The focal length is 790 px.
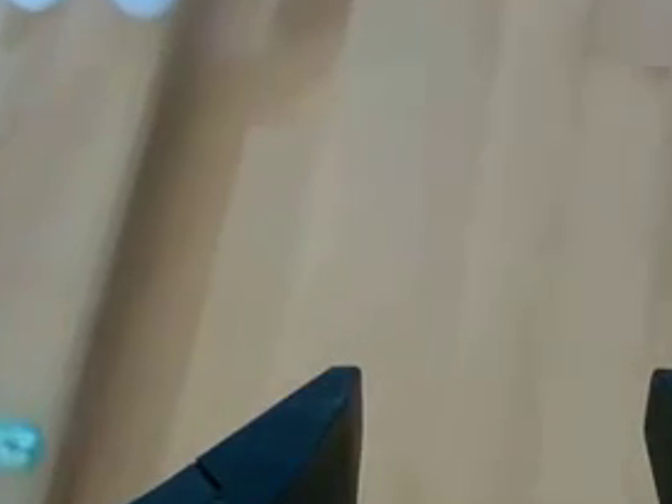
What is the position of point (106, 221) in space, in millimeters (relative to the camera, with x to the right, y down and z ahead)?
(-117, -15, 427)

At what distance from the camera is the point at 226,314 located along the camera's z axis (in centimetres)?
44.0

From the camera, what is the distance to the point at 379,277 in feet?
1.388

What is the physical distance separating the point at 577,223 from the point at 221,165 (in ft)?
0.679

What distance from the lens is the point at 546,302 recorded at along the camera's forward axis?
39.3cm

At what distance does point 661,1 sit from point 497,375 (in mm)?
232

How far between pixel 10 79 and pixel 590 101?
325 millimetres

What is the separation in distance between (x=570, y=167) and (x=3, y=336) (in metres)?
0.305

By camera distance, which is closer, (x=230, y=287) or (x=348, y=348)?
(x=348, y=348)

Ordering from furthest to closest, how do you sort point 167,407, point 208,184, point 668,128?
point 208,184 > point 167,407 > point 668,128

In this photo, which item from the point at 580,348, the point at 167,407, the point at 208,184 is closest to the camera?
the point at 580,348

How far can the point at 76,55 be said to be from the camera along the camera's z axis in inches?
18.36

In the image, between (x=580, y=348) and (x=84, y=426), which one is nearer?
(x=580, y=348)

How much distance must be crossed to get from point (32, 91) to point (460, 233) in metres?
0.252

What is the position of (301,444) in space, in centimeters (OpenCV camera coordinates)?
(-0.3, 2.0, 8.1)

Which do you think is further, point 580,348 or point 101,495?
point 101,495

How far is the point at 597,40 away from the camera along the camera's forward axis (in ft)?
1.425

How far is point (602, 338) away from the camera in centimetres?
37.9

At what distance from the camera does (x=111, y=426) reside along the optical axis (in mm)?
437

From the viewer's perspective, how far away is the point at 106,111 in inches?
17.68

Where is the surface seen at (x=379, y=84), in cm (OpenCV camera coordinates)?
(2.7, -9.7, 46.2)

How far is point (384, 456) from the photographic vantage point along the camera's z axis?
391mm

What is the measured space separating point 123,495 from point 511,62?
31.5cm
